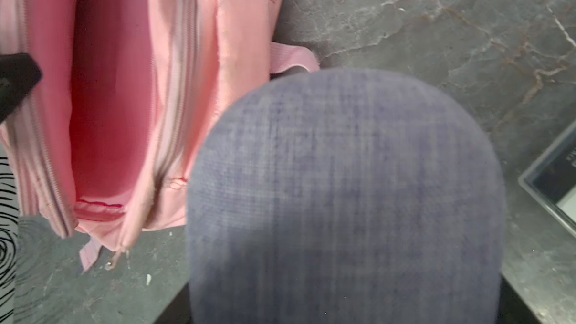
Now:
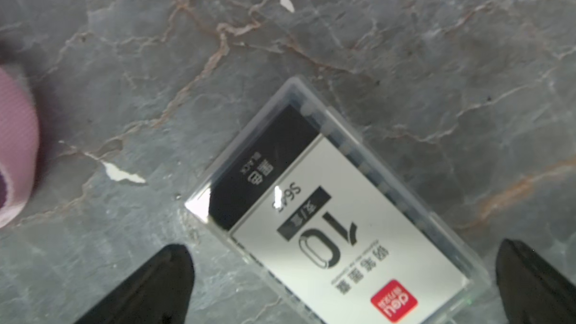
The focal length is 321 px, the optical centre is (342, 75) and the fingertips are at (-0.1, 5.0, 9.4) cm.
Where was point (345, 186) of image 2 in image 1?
out of view
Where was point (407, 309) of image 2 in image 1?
out of view
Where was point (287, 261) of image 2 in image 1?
out of view
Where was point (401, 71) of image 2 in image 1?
out of view
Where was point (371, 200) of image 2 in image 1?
out of view
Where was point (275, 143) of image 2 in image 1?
out of view
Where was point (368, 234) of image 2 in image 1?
out of view
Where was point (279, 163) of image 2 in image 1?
out of view
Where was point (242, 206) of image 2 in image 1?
[568, 185]
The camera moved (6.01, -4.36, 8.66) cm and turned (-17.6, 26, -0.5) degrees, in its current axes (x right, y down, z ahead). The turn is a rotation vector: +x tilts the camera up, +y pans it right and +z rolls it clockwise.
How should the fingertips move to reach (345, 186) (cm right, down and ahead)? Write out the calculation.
In image 1: out of view, so can't triangulate
Depth ≈ 10.1 cm
Right of the camera ≈ 0.1 cm
Down from the camera ≈ 3.3 cm
From the fingertips = (right, down, depth) - fingertips = (0.1, 3.3, 10.1) - (-0.1, 5.0, 9.4) = (0.2, -1.7, 0.7) cm
Between the fingers? maybe
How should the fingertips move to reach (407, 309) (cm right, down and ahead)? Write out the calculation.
In image 1: out of view, so can't triangulate
Depth ≈ 10.7 cm
Right of the camera ≈ 2.2 cm
Down from the camera ≈ 7.3 cm
From the fingertips = (right, down, depth) - fingertips = (2.2, 7.3, 10.7) - (-0.1, 5.0, 9.4) = (2.3, 2.3, 1.3) cm
Between the fingers? no
